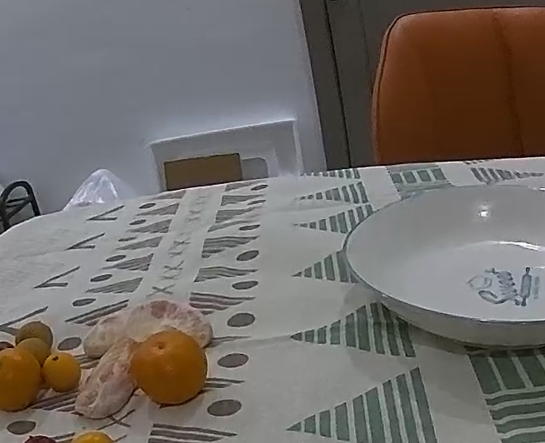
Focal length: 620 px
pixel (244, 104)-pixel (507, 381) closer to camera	pixel (507, 381)
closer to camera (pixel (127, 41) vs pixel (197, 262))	pixel (197, 262)
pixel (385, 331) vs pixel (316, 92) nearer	pixel (385, 331)
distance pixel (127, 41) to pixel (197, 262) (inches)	60.5
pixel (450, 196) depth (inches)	18.6
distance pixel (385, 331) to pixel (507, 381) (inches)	3.4
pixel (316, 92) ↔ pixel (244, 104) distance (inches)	8.8
